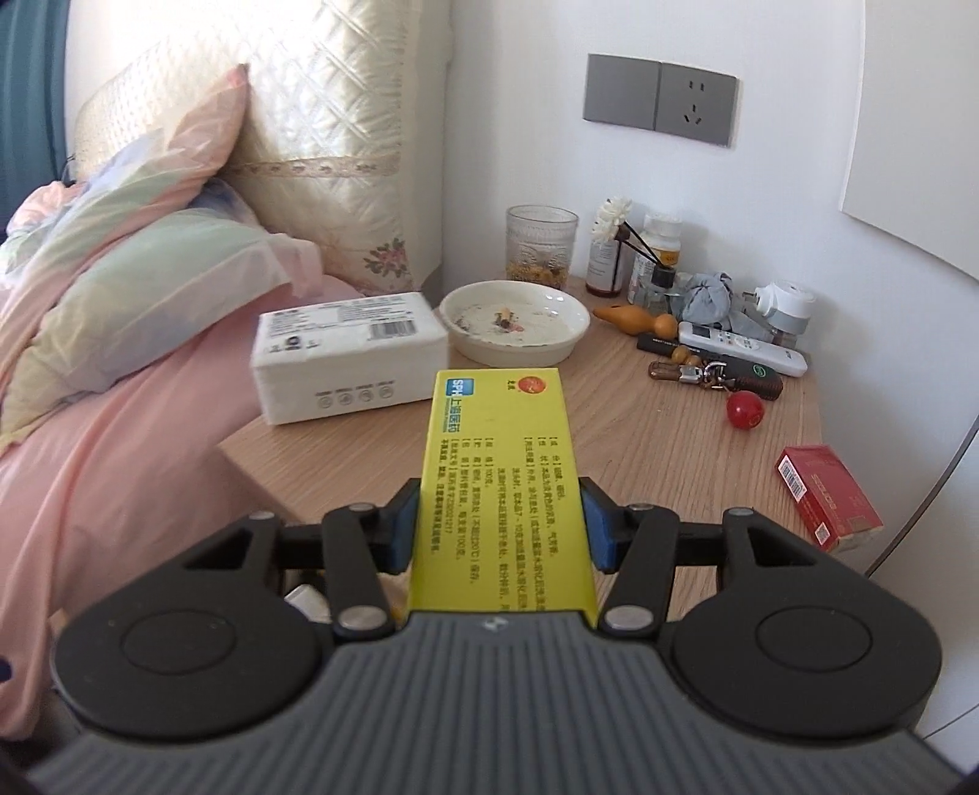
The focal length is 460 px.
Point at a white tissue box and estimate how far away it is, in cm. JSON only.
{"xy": [341, 357], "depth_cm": 28.6}
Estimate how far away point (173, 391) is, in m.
0.351
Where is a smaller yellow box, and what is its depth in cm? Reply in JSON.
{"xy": [501, 539], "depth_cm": 11.3}
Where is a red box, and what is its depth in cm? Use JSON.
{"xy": [834, 509], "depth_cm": 22.5}
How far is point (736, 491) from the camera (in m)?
0.270
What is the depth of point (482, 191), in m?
0.581
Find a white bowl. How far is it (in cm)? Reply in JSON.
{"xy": [487, 351], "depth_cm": 36.8}
